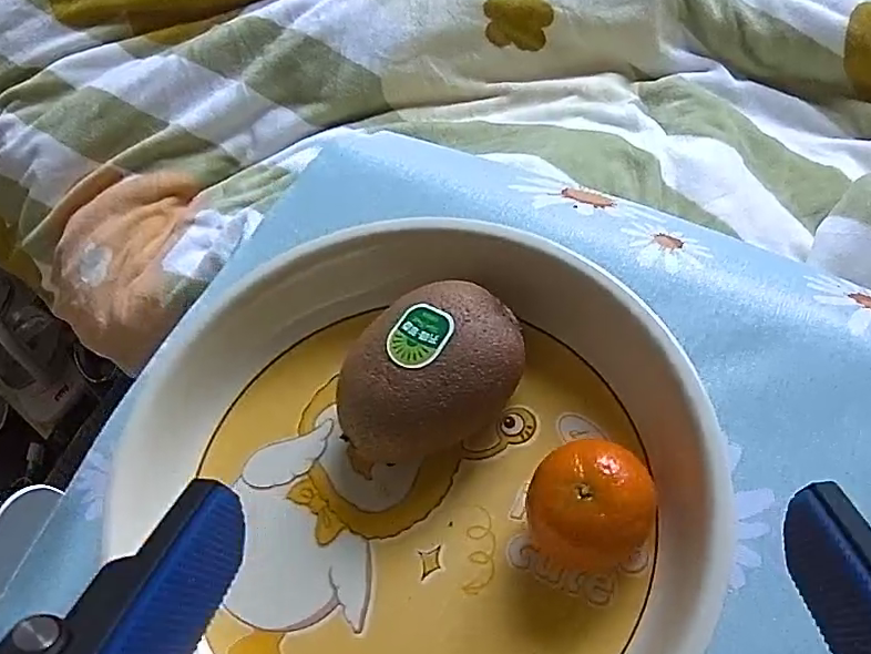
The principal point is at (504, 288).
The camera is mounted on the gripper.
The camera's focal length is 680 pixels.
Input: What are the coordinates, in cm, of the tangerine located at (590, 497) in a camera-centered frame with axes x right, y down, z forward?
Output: 2.2, 5.2, 17.5
